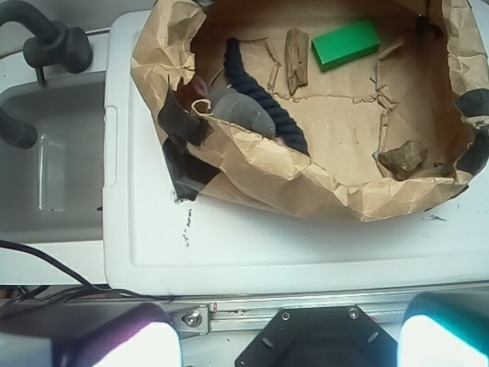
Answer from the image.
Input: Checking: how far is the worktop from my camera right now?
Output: 29.0cm
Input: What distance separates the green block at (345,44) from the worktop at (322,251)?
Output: 20.5cm
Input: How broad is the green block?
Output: 3.4cm
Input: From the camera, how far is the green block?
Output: 29.4cm
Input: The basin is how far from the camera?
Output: 30.6cm
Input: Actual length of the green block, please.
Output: 6.6cm
